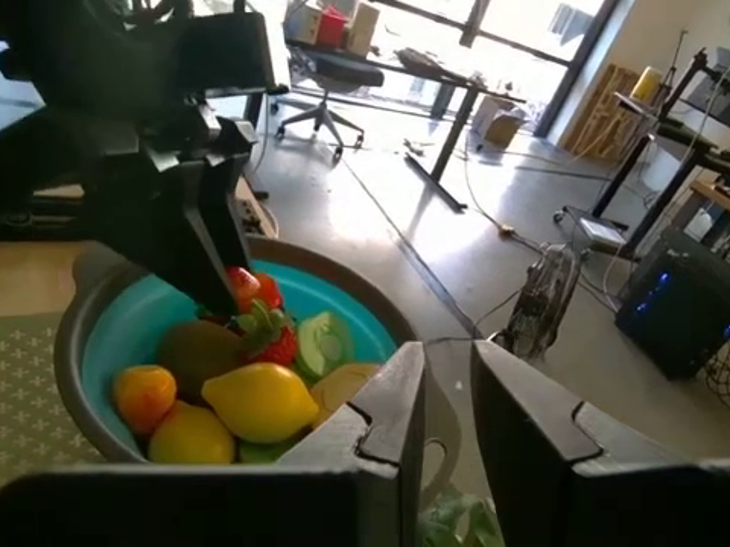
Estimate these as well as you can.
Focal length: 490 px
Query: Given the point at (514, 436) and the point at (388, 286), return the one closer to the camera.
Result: the point at (514, 436)
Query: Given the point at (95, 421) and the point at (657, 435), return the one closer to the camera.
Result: the point at (95, 421)
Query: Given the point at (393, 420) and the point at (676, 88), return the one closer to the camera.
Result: the point at (393, 420)
